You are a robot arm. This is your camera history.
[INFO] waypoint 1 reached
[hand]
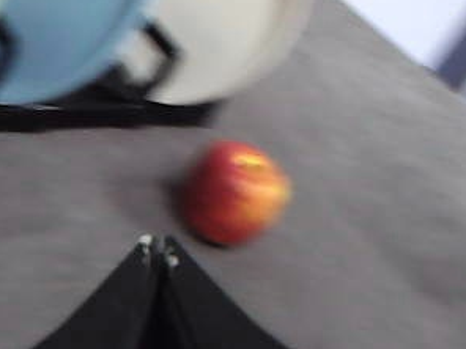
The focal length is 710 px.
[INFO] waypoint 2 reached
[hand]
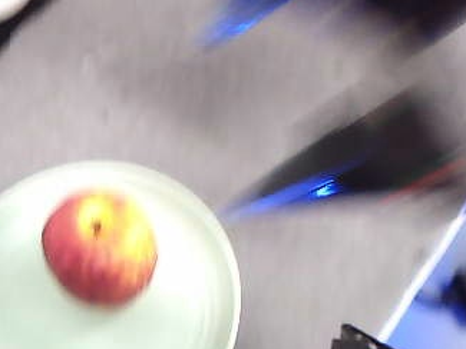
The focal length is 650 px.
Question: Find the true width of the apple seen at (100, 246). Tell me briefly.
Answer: The apple seen at (100, 246): about 74 mm.

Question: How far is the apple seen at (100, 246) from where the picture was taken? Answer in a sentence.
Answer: The camera is 379 mm from the apple seen at (100, 246).

